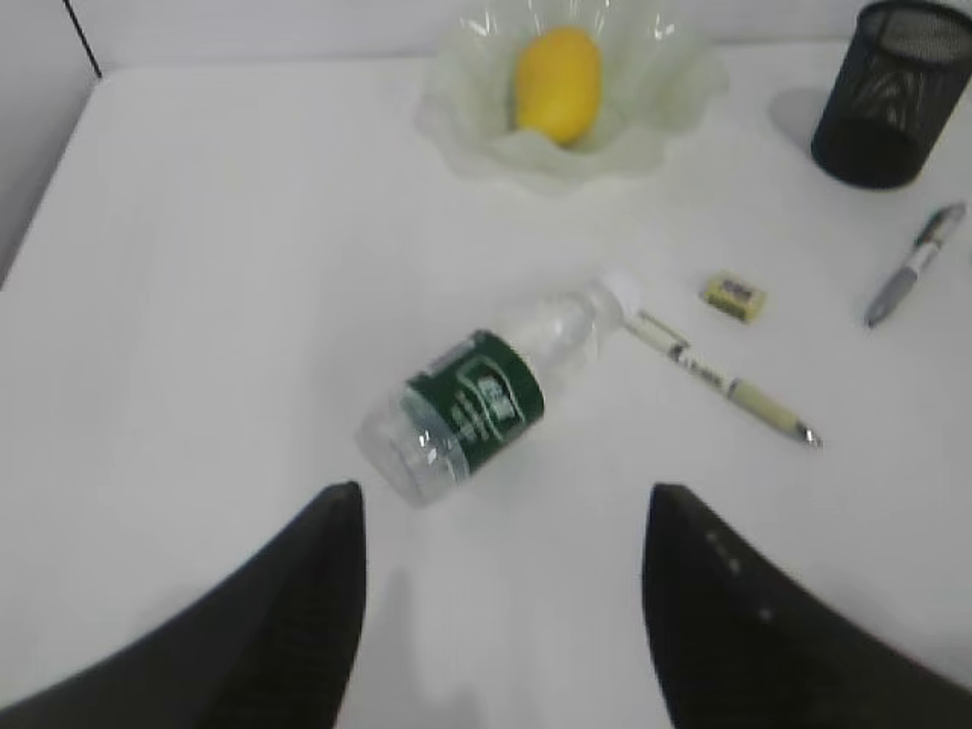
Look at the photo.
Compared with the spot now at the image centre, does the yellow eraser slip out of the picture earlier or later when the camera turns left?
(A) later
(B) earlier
B

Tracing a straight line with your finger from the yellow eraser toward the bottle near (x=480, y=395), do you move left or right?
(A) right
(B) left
B

